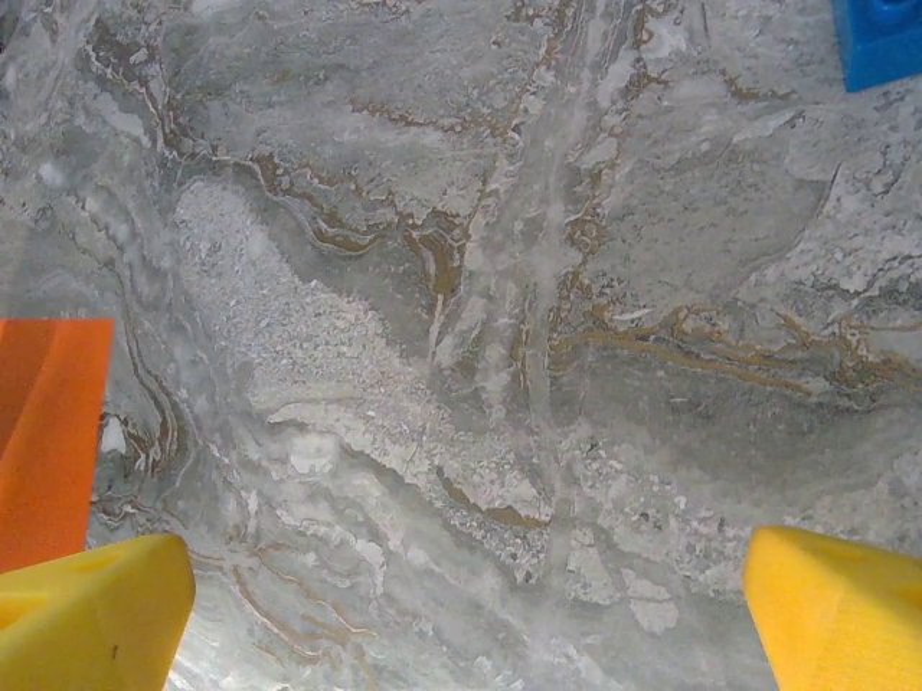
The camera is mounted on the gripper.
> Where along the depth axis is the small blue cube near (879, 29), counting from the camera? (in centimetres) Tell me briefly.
The depth is 12 cm.
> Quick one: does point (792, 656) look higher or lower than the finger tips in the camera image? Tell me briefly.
In the camera image, point (792, 656) appears lower than the finger tips.
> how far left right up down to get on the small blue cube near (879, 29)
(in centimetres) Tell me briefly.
Roughly 9 cm right and 8 cm up.
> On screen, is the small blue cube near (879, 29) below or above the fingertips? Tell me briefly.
The small blue cube near (879, 29) appears above the fingertips in the picture.
